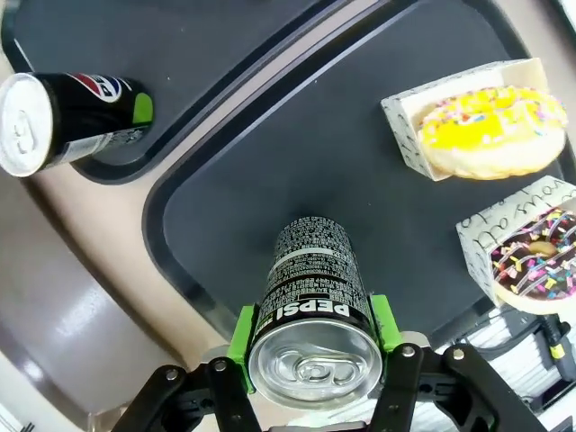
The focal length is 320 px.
less depth (the spot at x=203, y=380 vs the spot at x=104, y=225): spot at x=203, y=380
distance from the spot at x=485, y=187 to the slim Pepsi can seen at x=315, y=310 (cm): 20
the spot at x=549, y=216 range from camera (cm): 19
the slim Pepsi can seen at x=315, y=310 distance from lens (cm): 11
distance from camera to the spot at x=394, y=331 (cm): 11
depth reading for the spot at x=146, y=59 (cm): 20
